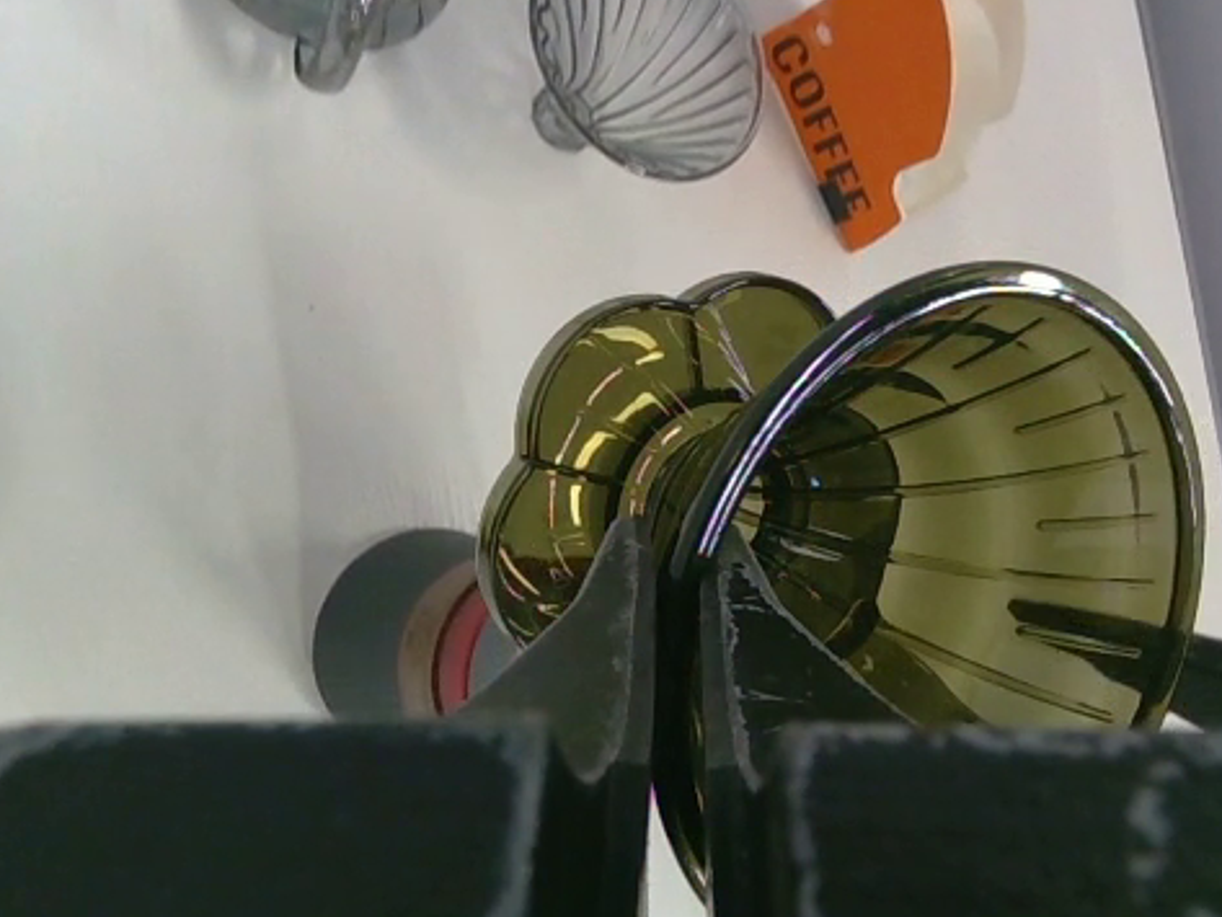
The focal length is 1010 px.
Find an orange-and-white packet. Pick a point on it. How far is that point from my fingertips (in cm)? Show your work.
Where the fingertips would meet: at (683, 541), depth ≈ 14.9 cm
Orange-and-white packet: at (897, 65), depth ≈ 47.6 cm
Forward = object depth - fingertip depth = 47.6 - 14.9 = 32.7 cm
Right of the fingertips ≈ 9.7 cm
Down from the fingertips ≈ -18.6 cm
Total distance = √(forward² + right² + down²) = √(32.7² + 9.7² + (-18.6)²) = 38.9 cm
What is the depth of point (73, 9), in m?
0.36
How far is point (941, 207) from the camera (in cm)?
61.5
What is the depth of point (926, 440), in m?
0.19
